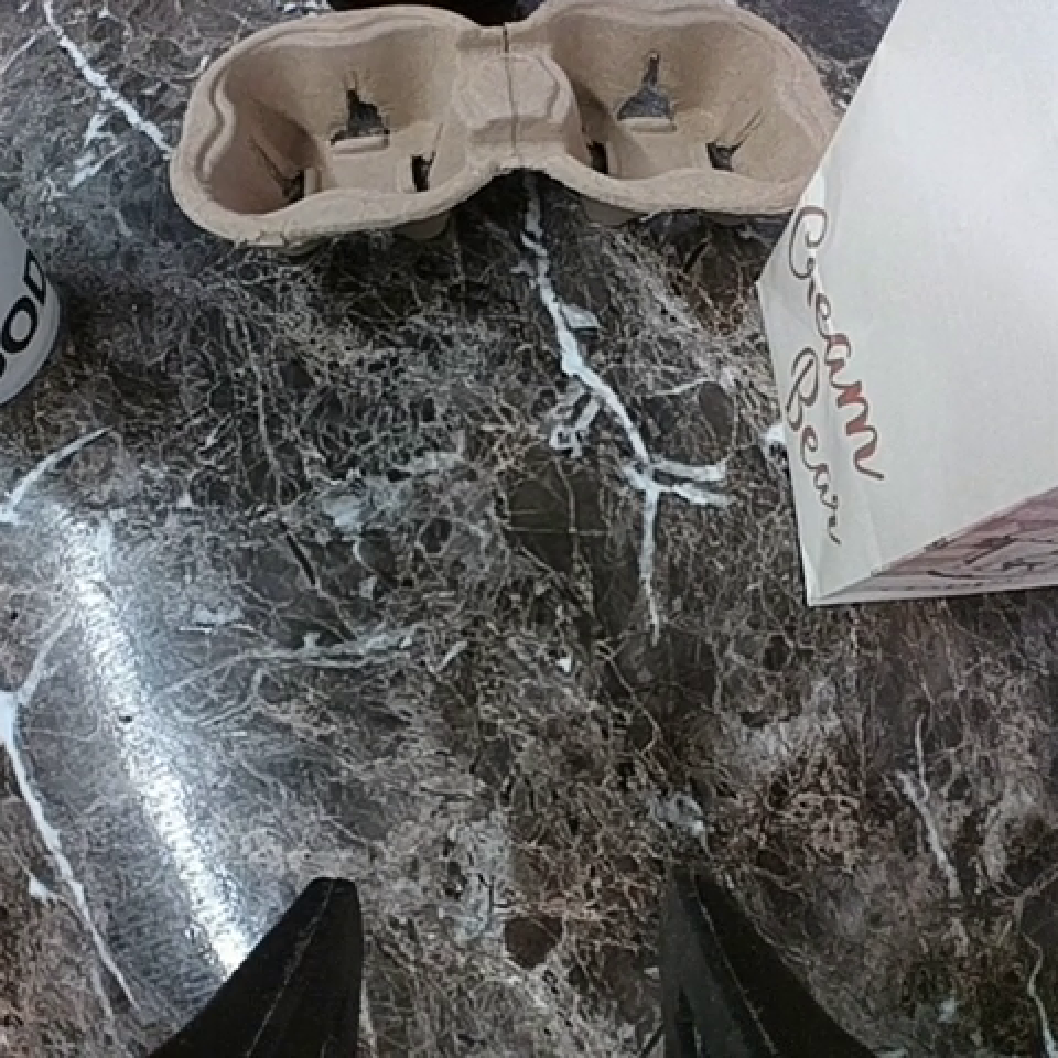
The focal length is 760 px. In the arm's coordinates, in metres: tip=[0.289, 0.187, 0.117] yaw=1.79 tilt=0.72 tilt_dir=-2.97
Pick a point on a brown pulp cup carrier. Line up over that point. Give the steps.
Brown pulp cup carrier: at (344, 122)
Spot straight below the gripper: (498, 824)
Offset right in the picture ≈ -0.058 m
Offset up in the picture ≈ 0.238 m
Picture right, in the arm's axes = (cos(yaw), sin(yaw)) = (cos(1.79), sin(1.79)) = (-0.217, 0.976)
Picture up, in the arm's axes = (-sin(yaw), cos(yaw)) = (-0.976, -0.217)
Move = offset right × picture right + offset up × picture up = -0.058 × (-0.217, 0.976) + 0.238 × (-0.976, -0.217) = (-0.220, -0.108) m
Target = tip + move = (0.289, 0.187) + (-0.220, -0.108) = (0.069, 0.079) m
Length of the move = √((-0.220)² + (-0.108)²) = 0.245 m
Lined up to begin with (within 0.02 m)? 0.245 ≥ 0.02, so no
